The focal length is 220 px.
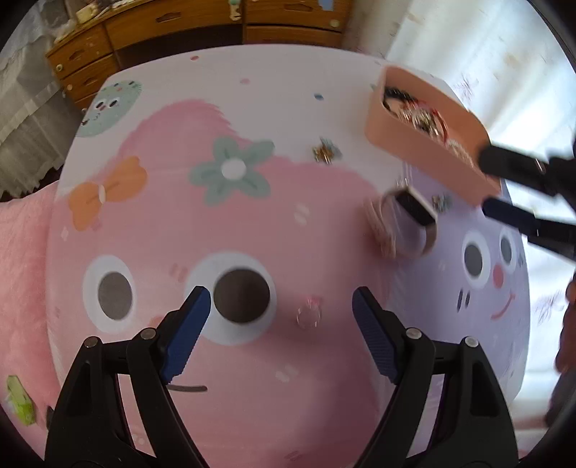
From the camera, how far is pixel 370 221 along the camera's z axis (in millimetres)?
179

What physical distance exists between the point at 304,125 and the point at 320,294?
163mm

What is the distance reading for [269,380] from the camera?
13.5 centimetres

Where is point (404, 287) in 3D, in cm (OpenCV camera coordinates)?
(10.6, 5.4, 16.6)

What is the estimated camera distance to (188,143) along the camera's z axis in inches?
7.52

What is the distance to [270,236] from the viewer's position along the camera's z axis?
0.557 ft

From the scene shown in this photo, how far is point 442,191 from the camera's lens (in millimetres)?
204

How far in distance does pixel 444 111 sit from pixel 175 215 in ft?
1.211

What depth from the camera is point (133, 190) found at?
17.1 cm

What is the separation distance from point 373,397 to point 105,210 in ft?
0.970

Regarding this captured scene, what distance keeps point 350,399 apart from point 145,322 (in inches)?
6.92

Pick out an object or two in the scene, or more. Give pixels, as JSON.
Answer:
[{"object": "small ring", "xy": [309, 313]}]

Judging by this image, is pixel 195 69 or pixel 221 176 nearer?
pixel 221 176

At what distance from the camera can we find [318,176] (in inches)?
7.51

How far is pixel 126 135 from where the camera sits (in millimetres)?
190

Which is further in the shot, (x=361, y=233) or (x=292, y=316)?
(x=361, y=233)

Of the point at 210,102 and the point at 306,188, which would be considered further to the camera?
the point at 210,102

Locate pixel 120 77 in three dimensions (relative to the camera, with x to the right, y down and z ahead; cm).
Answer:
(-26.6, -24.4, 22.7)
